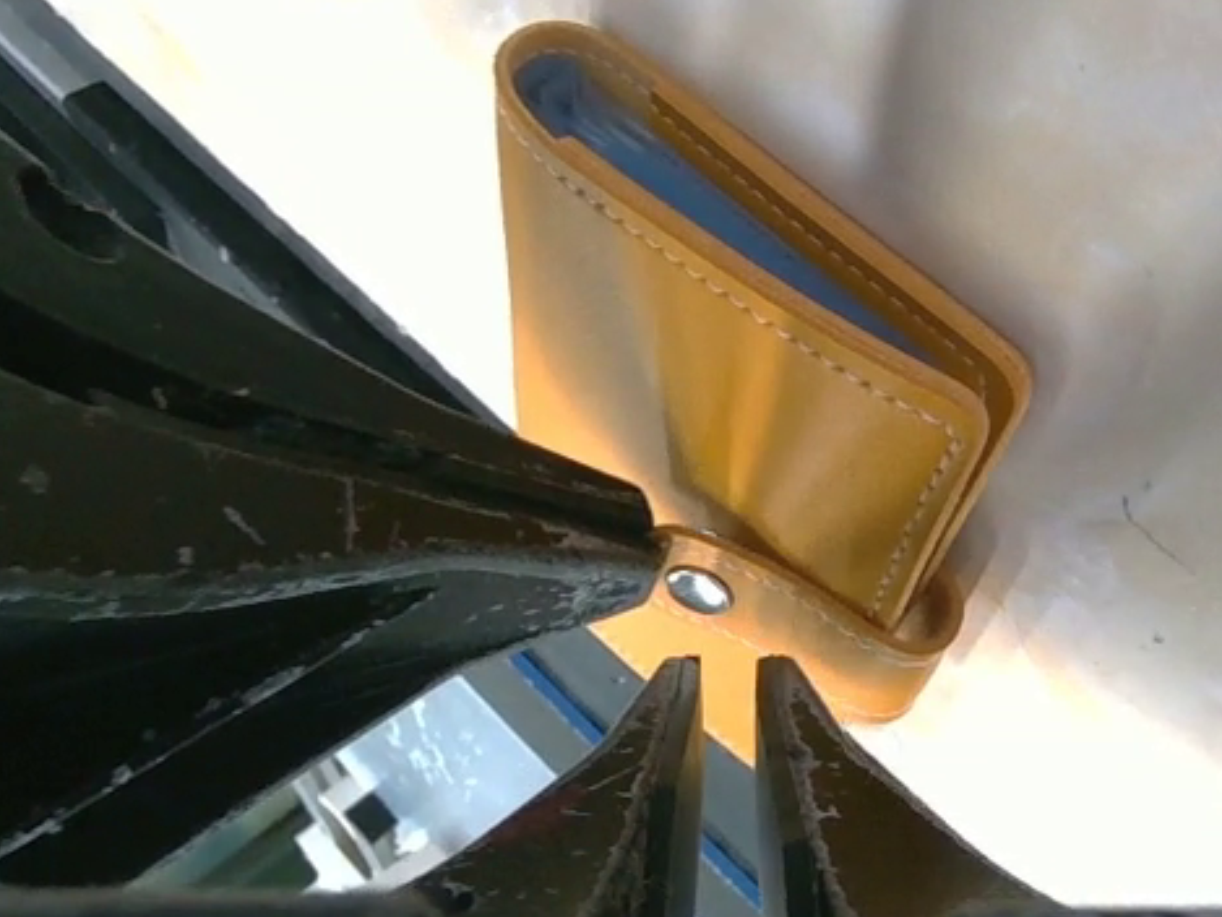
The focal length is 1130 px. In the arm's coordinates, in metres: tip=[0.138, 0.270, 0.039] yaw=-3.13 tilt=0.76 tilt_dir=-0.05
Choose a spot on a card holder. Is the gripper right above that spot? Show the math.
Card holder: at (754, 368)
Where the gripper would land: (872, 553)
Gap right in the picture: about -0.007 m
Gap up in the picture: about 0.043 m
Picture right, in the arm's axes = (cos(yaw), sin(yaw)) = (cos(-3.13), sin(-3.13)) = (-1.000, -0.012)
Picture up, in the arm's axes = (-sin(yaw), cos(yaw)) = (0.012, -1.000)
Move = gap right * picture right + gap up * picture up = -0.007 * (-1.000, -0.012) + 0.043 * (0.012, -1.000) = (0.008, -0.043) m
New position = tip + move = (0.138, 0.270) + (0.008, -0.043) = (0.146, 0.227) m
Distance to move = sqrt(0.008^2 + (-0.043)^2) = 0.044 m
Lined up (within 0.02 m)? 0.044 >= 0.02, so no
